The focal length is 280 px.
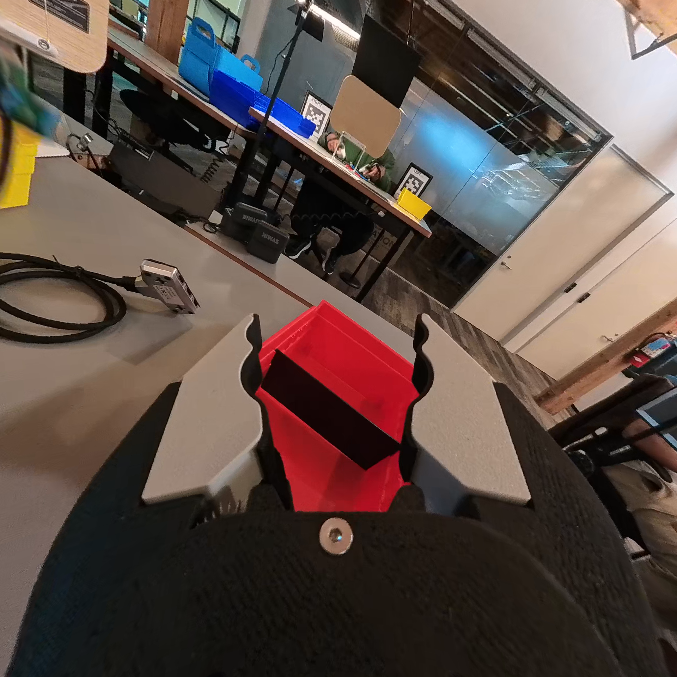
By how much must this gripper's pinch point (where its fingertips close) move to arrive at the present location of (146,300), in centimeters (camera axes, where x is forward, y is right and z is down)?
(25.2, -27.3, -4.1)

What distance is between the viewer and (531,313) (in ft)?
13.27

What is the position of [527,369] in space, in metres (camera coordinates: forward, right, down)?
(4.071, 2.706, 0.447)

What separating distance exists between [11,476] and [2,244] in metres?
0.31

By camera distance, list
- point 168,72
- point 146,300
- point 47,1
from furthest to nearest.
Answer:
1. point 168,72
2. point 47,1
3. point 146,300

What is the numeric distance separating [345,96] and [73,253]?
157.0cm

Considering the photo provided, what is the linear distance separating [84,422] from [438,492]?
325 millimetres

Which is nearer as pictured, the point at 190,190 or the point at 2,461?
the point at 2,461

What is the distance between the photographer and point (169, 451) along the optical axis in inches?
2.72

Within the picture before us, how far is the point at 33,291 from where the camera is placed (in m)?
0.33

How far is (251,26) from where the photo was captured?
302.9 cm

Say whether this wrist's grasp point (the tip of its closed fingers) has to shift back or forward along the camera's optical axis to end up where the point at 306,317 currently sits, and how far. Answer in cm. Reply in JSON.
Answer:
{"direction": "forward", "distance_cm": 25.7}

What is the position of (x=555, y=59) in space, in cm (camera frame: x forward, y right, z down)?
(275.8, 210.4, -271.0)

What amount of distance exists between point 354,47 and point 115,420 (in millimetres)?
1938

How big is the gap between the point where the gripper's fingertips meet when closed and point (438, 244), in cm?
413.0

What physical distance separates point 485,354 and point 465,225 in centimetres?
166.8

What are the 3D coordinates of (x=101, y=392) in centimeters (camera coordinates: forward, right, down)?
(28.7, -24.0, 5.5)

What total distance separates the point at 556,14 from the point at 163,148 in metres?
3.73

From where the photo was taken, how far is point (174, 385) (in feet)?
0.29

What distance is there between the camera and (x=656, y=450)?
1.27m

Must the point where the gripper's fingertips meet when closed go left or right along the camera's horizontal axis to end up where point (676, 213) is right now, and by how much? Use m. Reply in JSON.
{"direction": "right", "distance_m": 3.780}

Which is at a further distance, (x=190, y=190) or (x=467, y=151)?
(x=467, y=151)

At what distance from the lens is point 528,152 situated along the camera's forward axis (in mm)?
3189

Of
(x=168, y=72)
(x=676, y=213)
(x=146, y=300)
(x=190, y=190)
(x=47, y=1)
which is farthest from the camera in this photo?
(x=676, y=213)

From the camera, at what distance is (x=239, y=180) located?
1984 millimetres

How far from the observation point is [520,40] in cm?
273.3

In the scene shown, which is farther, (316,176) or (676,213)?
(676,213)
